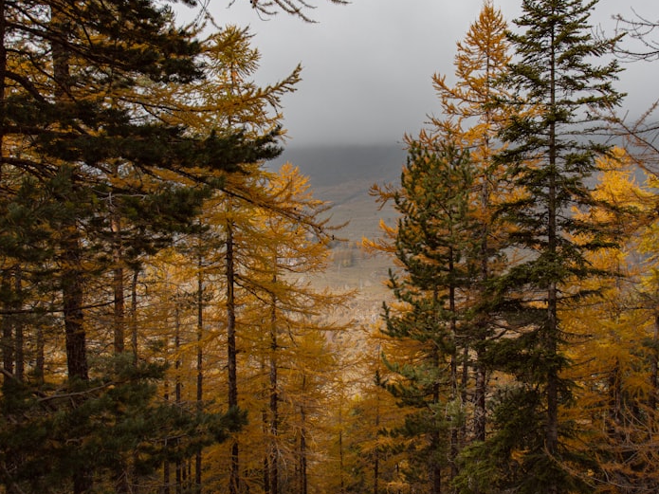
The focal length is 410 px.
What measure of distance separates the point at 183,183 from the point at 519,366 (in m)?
7.50

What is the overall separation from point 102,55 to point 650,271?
1825 cm

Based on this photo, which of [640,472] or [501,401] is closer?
[640,472]

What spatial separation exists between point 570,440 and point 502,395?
2.28 meters

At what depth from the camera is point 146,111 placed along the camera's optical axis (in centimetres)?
665

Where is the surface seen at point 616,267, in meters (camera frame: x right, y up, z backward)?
(9.58, -0.70, -12.59)

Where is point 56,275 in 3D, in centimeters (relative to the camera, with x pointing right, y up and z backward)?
(-374, -38, -619)

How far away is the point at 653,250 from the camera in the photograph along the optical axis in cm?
1367

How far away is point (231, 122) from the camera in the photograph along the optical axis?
330 inches

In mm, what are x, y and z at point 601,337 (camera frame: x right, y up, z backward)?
(7989, -2637, -11208)

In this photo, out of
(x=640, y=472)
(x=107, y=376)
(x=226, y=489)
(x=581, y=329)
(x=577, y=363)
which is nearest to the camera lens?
(x=640, y=472)

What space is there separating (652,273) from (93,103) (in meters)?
16.9

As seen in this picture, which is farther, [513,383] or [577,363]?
[513,383]

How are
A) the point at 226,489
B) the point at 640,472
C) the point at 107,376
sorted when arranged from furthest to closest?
the point at 226,489 → the point at 107,376 → the point at 640,472

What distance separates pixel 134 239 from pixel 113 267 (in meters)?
0.55

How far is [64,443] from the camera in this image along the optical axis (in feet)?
15.3

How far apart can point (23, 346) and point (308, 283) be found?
7.86 metres

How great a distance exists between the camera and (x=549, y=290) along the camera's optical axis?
8.23 m

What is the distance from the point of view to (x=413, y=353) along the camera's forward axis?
12572 mm

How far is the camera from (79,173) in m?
6.36

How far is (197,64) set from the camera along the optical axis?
5.89 metres

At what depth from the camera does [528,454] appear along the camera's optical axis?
8.58m

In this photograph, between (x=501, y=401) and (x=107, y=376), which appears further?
(x=501, y=401)
